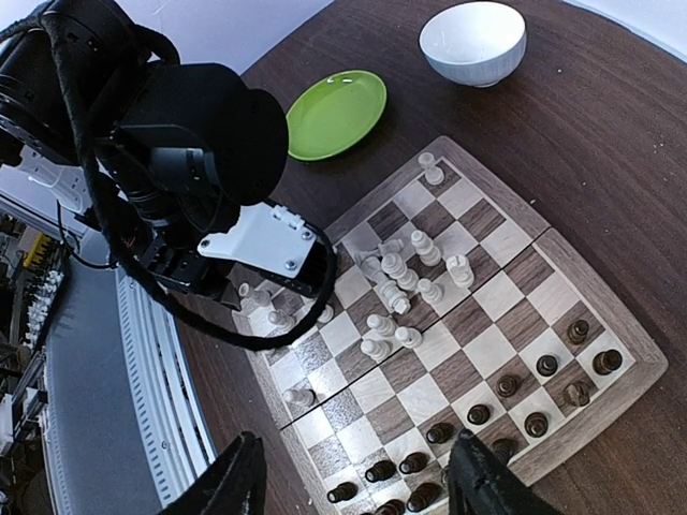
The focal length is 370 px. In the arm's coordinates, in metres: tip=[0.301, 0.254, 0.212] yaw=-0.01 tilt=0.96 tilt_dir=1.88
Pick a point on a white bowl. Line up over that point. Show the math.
White bowl: at (472, 41)
Spot straight below the gripper: (461, 430)
Error right in the picture ≈ 0.092 m
Error up in the picture ≈ 0.396 m
Picture right, in the arm's axes = (cos(yaw), sin(yaw)) = (cos(-0.01), sin(-0.01)) = (1.000, -0.010)
Picture up, in the arm's axes = (-sin(yaw), cos(yaw)) = (0.010, 1.000)
Move = error right × picture right + error up × picture up = 0.092 × (1.000, -0.010) + 0.396 × (0.010, 1.000) = (0.096, 0.395) m
Target = tip + move = (0.301, 0.254) + (0.096, 0.395) = (0.397, 0.649) m
Distance to move = √(0.096² + 0.395²) = 0.406 m
Lined up already (within 0.02 m)? 0.406 ≥ 0.02, so no
